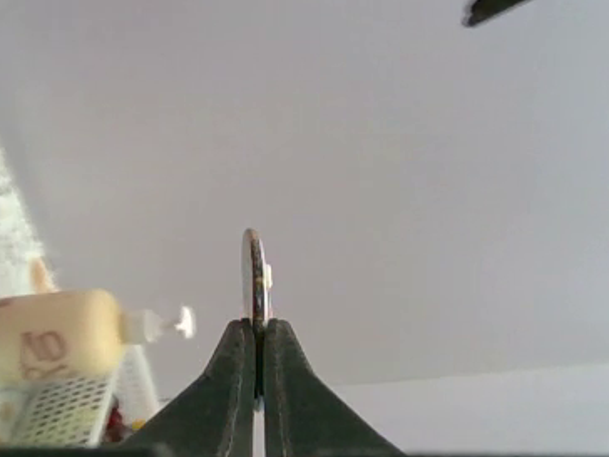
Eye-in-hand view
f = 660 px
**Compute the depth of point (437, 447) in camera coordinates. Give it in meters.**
The depth is 0.844 m.

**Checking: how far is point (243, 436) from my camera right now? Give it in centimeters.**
Approximately 8.3 cm.

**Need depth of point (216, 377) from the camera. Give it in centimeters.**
Roughly 10.4 cm from the viewpoint.

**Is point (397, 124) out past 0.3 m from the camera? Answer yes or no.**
yes

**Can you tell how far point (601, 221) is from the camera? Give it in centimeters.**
It's about 79.0 cm away.

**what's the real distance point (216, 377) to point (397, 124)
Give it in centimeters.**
roughly 63.2 cm

